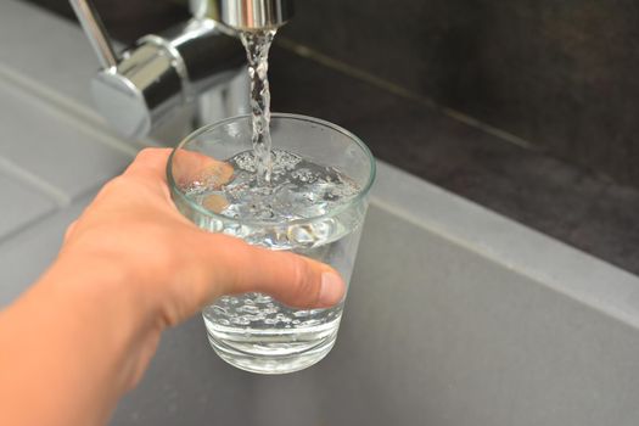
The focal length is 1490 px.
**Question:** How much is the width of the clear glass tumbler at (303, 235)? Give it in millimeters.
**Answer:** approximately 71 millimeters

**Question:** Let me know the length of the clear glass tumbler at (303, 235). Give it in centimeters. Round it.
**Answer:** approximately 11 centimeters

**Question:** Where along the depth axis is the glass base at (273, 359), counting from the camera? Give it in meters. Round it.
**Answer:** approximately 0.65 meters

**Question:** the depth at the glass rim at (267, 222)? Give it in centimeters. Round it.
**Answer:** approximately 58 centimeters

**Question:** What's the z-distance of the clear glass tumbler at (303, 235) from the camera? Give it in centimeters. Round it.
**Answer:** approximately 60 centimeters

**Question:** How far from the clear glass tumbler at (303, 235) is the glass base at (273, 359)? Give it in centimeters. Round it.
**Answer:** approximately 8 centimeters

